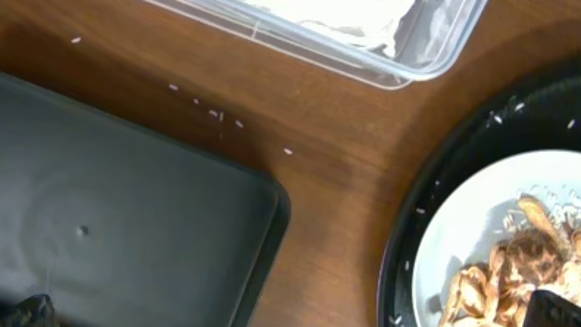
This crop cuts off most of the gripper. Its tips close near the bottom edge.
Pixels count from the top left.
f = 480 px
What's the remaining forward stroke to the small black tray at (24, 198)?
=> 22.5 centimetres
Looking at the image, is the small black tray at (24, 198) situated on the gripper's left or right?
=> left
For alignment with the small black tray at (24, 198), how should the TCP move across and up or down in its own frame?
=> 19.8 centimetres to the left, 11.2 centimetres down
